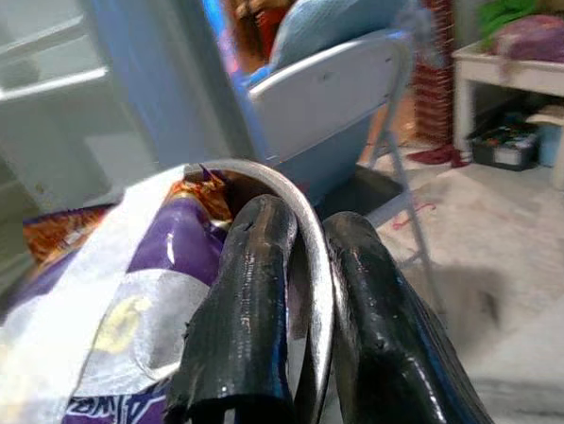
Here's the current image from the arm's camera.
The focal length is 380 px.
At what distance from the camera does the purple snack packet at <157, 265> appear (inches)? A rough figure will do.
4 inches
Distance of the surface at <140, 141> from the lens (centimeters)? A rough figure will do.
39 centimeters
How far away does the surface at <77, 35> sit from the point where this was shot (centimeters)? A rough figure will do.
35 centimeters
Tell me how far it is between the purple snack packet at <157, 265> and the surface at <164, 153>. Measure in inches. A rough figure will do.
12 inches
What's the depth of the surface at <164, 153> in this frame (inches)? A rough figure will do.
16 inches
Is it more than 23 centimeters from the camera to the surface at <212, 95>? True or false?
True
